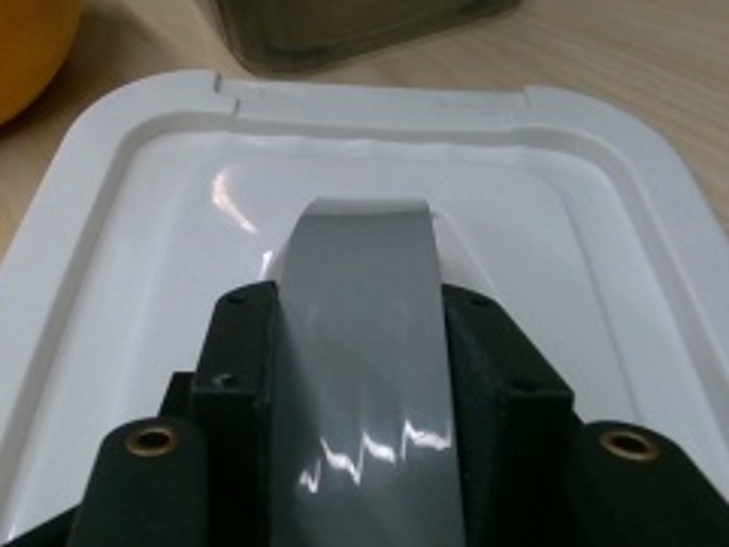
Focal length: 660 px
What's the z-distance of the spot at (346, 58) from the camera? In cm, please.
25.2 cm.
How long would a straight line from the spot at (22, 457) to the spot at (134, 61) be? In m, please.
0.190 m.
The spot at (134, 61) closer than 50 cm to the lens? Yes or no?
Yes.
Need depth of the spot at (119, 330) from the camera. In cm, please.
14.1 cm.
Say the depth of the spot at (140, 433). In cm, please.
6.5 cm.
